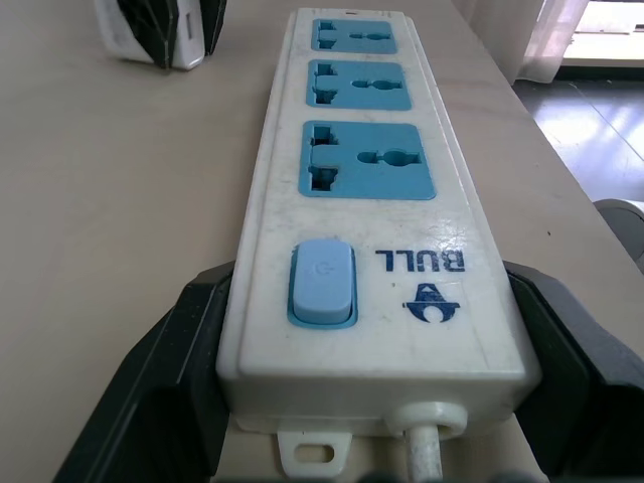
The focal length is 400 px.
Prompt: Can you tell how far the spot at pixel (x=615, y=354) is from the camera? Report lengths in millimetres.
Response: around 60 millimetres

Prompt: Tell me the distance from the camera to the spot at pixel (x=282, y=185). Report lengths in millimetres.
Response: around 96 millimetres

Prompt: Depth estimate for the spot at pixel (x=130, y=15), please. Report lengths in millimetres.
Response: around 181 millimetres

